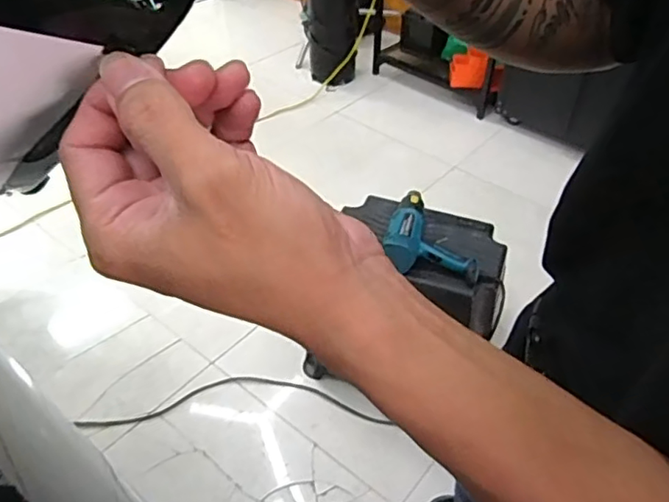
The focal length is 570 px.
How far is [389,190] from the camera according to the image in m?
2.010

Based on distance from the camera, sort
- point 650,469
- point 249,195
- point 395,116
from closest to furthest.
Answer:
point 249,195
point 650,469
point 395,116

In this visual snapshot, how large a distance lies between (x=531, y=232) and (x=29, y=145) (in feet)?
5.783

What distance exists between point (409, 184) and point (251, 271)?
1.886 meters

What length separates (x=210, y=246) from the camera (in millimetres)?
173

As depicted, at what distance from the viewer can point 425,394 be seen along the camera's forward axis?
18.7 centimetres

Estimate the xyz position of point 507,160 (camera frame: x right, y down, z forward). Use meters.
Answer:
(0.646, -0.337, 2.102)

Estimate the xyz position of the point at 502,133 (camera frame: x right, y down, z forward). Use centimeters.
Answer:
(65.6, -45.9, 220.3)

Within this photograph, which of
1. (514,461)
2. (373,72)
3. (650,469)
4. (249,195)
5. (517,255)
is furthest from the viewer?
(373,72)

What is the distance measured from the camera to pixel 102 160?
0.643 ft

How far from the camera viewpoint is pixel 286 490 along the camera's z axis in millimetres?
1264

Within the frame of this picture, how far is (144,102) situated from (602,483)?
20.2 centimetres

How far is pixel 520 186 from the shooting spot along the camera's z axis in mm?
1998

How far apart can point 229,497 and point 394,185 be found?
116.0 centimetres

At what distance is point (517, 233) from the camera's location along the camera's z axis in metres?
1.831

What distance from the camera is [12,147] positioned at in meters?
0.224

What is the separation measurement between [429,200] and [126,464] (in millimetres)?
1244

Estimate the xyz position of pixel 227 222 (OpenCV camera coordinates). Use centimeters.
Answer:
(-3.1, -0.8, 17.1)

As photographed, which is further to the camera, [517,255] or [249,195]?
[517,255]

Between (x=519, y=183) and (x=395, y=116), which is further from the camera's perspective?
(x=395, y=116)

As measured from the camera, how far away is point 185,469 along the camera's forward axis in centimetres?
130.6

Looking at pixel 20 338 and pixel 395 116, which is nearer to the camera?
pixel 20 338

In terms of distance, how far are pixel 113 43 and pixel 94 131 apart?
0.029 metres
